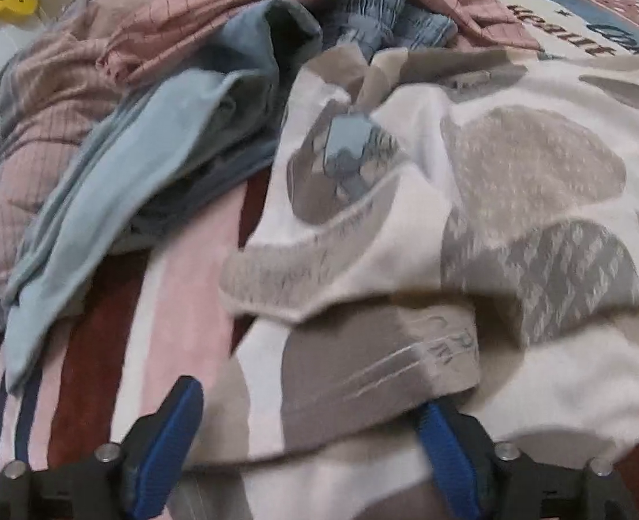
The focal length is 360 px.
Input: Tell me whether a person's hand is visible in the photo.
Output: No, there is no person's hand in view.
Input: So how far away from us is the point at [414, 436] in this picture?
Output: roughly 10.3 cm
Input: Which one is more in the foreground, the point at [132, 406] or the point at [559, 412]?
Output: the point at [559, 412]
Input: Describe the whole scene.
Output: Several rumpled garments lie on a striped cloth in pink, white, brown and navy. A white garment with grey-brown patches is in front, with light blue, pink and denim-like fabrics behind it. Two black gripper fingers with blue pads reach in from the bottom edge.
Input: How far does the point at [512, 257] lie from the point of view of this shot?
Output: roughly 12.5 cm
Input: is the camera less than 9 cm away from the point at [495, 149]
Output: nope
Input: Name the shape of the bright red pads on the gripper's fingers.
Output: The pads are blue, and look roughly rectangular.
